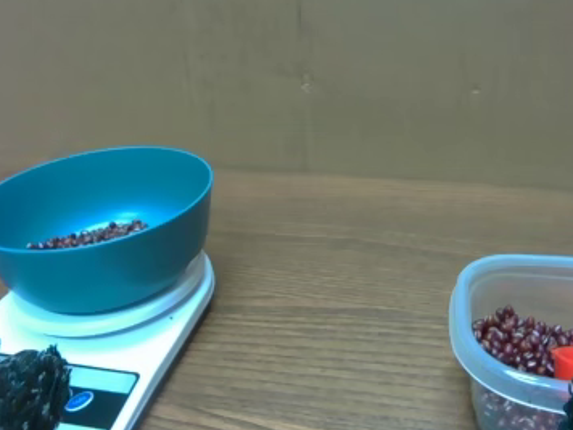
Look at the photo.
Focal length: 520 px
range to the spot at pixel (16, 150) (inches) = 30.9
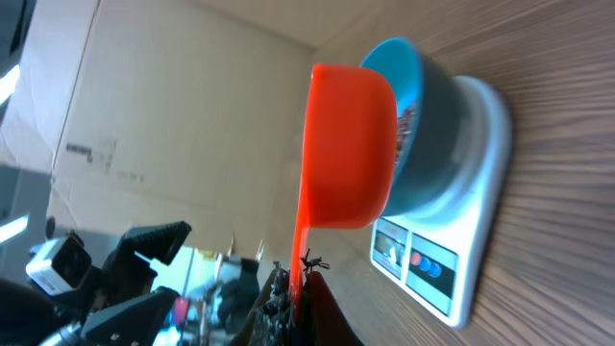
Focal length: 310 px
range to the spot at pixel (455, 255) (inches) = 10.2
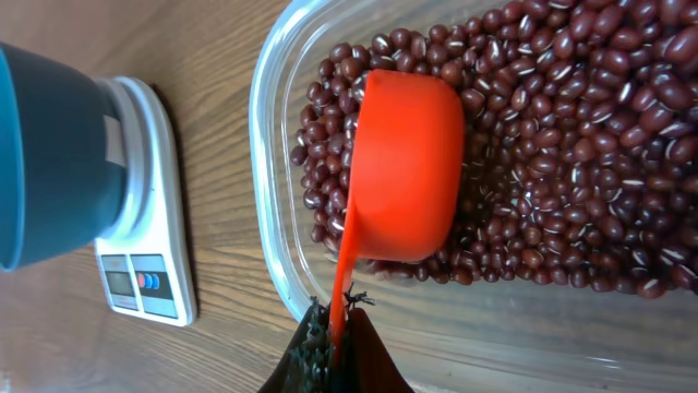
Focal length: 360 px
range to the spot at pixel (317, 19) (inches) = 4.2
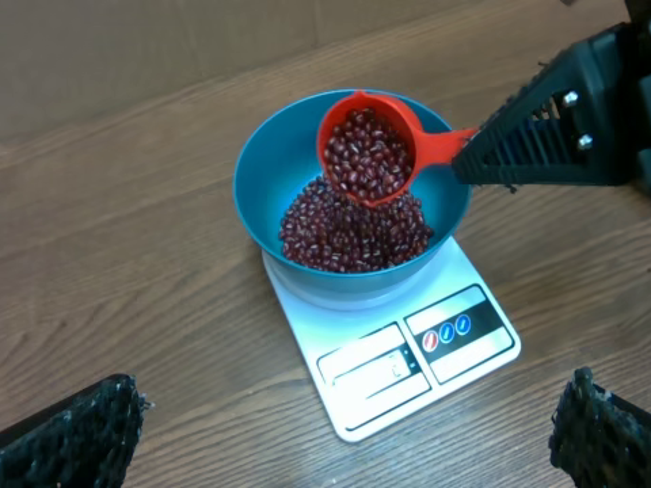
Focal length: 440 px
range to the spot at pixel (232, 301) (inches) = 15.0
